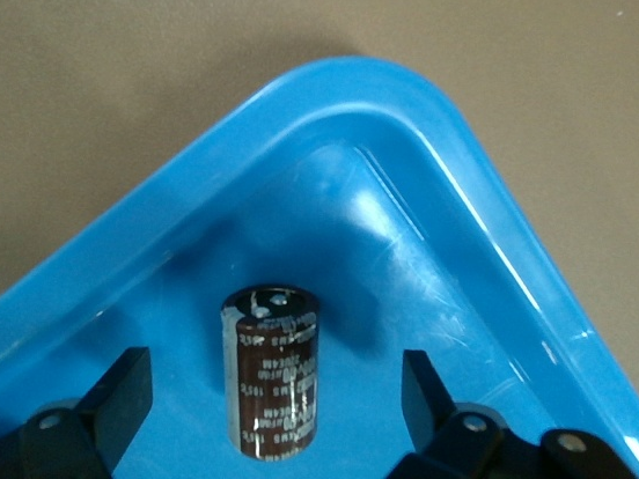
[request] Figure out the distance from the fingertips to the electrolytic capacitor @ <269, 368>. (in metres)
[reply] About 0.040 metres straight-line.
